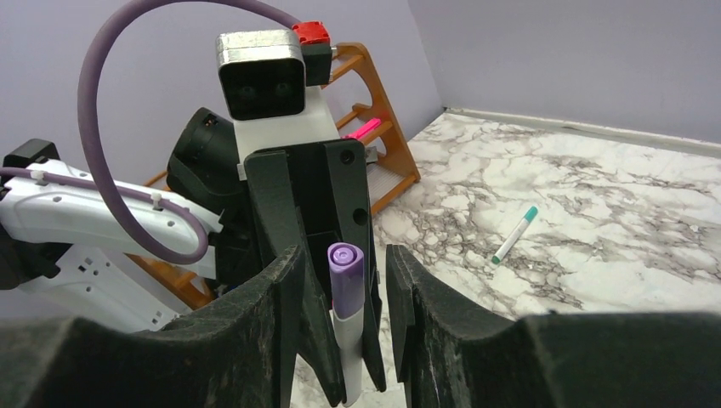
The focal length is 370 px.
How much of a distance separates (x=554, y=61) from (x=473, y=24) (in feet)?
0.618

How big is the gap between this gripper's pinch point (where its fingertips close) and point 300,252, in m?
0.022

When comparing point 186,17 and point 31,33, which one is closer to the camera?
point 31,33

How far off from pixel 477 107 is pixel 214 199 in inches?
31.10

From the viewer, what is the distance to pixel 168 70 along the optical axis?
25.50 inches

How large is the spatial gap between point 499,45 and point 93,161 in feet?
2.518

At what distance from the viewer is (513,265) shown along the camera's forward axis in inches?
21.33

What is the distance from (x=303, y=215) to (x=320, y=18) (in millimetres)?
689

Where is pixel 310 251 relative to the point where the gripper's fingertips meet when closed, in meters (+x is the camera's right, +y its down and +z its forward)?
(-0.022, 0.006, 0.056)

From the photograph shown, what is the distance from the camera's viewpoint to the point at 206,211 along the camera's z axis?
12.19 inches

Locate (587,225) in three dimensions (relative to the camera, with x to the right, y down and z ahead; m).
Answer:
(0.331, 0.028, 0.542)

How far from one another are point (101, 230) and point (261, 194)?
22.0 centimetres

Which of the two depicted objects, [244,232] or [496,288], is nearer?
[244,232]

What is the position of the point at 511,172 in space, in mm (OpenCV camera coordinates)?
(278, -63, 691)

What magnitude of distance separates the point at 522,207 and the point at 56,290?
2.080ft

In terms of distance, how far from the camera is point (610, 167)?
60.3 cm

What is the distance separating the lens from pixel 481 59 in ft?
2.660

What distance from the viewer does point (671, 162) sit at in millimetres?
561

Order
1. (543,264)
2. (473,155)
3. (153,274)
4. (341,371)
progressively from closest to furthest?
(341,371), (543,264), (153,274), (473,155)

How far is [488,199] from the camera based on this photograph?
26.18 inches

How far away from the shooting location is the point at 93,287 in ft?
1.274

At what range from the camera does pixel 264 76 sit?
0.599 ft

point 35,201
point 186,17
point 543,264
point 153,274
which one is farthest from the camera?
point 186,17

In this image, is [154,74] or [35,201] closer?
[35,201]

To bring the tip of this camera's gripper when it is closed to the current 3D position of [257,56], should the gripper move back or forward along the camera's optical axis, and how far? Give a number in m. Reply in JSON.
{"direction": "forward", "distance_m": 0.024}

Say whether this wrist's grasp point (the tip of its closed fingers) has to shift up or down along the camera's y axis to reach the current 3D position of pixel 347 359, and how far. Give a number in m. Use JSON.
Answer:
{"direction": "down", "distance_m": 0.046}

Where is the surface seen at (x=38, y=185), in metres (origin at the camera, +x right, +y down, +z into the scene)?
(-0.276, -0.018, 0.309)
